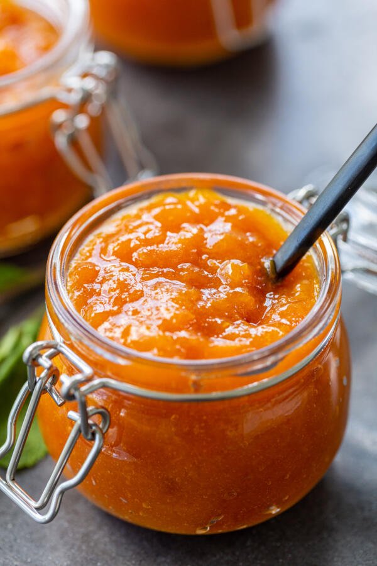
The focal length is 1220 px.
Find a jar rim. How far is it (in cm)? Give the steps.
Location: (209, 364)
Endpoints: (48, 263), (340, 291)
Size in the image = √((340 - 48)² + (291 - 263)²) = 293 px
Physical size ≈ 8.5 cm
Depth = focal length · physical size / size in the image = 1220 · 8.5 / 293 = 35.4 cm
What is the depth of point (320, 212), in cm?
34.7
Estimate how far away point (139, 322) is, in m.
0.34
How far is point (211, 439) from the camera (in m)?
0.34
